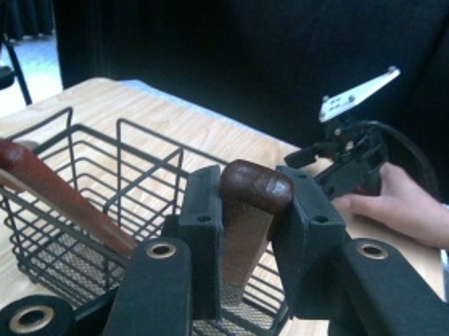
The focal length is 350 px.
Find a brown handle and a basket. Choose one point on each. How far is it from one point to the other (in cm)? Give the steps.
Brown handle: pixel (7, 155), depth: about 11.2 cm
Basket: pixel (82, 274), depth: about 31.4 cm
Offset across the image: about 10.4 cm
Depth offset = 31.4 - 11.2 = 20.2 cm
Total distance = sqrt(offset across the image^2 + depth offset^2) = sqrt(10.4^2 + 20.2^2) = 22.7 cm
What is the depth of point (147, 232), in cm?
36.8
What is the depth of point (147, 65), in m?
1.670
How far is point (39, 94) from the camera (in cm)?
184.2
